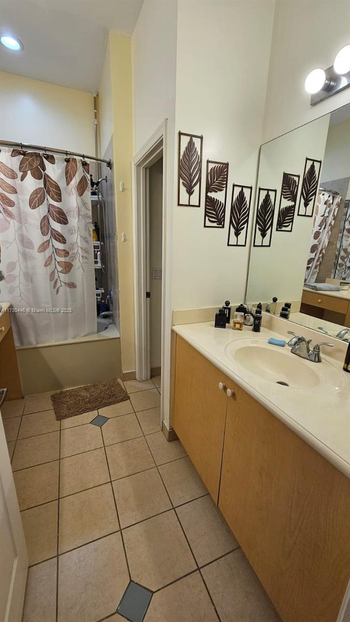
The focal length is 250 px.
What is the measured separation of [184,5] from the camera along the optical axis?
120 cm

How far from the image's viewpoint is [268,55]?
1440mm

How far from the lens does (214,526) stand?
50.6 inches

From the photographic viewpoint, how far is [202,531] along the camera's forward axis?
1.26 meters

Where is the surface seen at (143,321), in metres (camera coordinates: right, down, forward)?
(-0.30, 0.10, 2.37)

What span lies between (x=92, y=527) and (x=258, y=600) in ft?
2.61

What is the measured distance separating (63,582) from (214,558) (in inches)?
25.8

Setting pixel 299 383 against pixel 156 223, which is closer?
pixel 299 383

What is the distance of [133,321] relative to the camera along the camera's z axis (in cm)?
244

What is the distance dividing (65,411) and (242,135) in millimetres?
2376

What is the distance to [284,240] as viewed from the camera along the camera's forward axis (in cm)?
155

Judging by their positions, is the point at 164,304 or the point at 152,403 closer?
the point at 164,304

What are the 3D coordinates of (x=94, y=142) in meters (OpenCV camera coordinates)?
(-0.87, -1.84, 2.72)

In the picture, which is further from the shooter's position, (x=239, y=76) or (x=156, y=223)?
(x=156, y=223)

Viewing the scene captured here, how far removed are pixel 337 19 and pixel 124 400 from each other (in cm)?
265

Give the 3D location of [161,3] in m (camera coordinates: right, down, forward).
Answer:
(-0.08, -1.68, 1.36)

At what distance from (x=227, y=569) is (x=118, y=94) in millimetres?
3030

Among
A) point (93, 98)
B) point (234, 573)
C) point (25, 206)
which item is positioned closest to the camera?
point (234, 573)

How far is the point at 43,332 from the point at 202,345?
162cm

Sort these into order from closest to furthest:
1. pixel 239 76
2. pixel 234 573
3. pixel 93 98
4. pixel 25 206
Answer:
pixel 234 573
pixel 239 76
pixel 25 206
pixel 93 98

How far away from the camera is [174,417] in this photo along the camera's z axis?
5.70ft

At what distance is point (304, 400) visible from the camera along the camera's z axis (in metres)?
0.86

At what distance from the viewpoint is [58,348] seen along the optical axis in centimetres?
228
